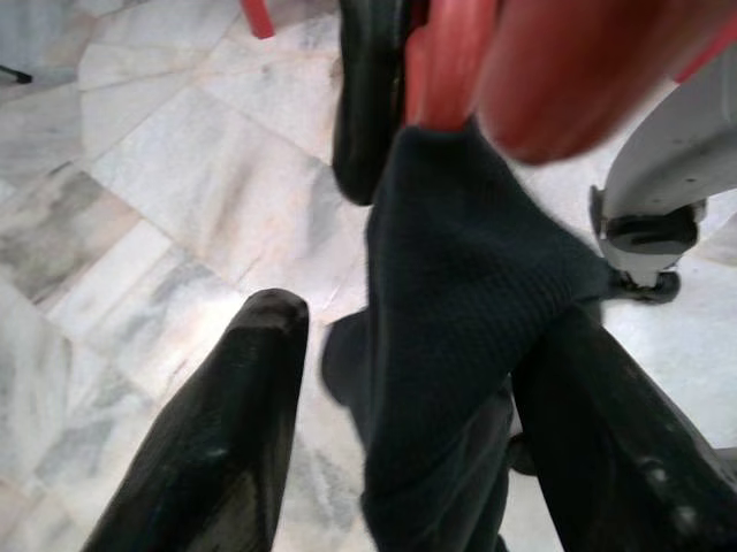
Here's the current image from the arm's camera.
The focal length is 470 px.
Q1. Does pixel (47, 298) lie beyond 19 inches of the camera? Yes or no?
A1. yes

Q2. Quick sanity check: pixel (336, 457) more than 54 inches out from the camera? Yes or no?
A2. no

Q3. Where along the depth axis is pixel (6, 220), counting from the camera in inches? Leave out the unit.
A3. 42.9

